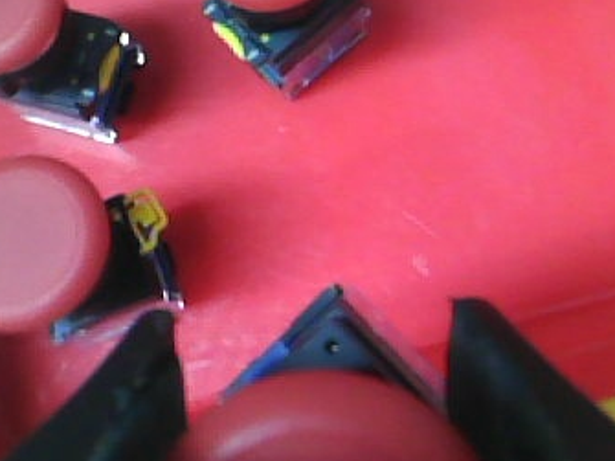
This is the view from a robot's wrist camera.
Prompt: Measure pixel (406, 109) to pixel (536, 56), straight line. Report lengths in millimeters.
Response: 43

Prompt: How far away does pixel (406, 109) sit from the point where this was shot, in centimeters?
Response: 27.5

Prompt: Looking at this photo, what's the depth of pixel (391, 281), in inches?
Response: 10.5

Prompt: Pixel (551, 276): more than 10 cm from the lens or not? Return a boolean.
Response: true

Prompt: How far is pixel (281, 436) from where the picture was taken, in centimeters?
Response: 9.3

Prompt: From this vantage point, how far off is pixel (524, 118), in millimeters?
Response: 271

